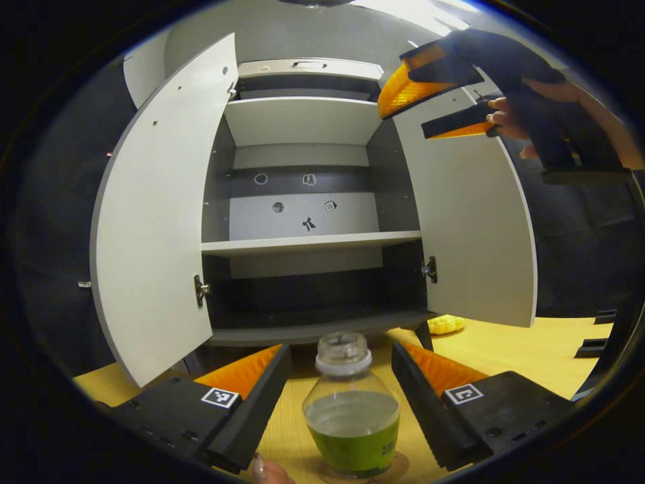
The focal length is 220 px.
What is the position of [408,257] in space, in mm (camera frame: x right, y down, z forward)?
(218, 43, 512)

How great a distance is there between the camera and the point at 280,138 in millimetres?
678

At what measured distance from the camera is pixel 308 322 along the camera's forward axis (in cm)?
47.5

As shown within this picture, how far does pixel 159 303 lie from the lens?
203 millimetres

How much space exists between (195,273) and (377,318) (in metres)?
0.398

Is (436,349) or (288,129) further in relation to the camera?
(288,129)

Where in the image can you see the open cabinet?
(305, 236)

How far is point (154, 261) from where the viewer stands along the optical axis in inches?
8.25

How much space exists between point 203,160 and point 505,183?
544 millimetres

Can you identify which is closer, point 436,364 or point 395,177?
point 436,364

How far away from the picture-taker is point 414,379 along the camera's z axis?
8.5cm

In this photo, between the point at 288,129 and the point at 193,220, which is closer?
the point at 193,220

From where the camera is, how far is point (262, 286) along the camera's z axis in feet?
2.058

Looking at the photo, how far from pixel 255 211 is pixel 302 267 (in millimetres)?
257

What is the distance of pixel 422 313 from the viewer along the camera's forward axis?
1.387ft

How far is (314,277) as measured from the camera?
0.647m

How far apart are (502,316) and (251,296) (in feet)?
2.093

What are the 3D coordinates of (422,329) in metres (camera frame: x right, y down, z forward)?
(0.232, 0.231, 0.425)
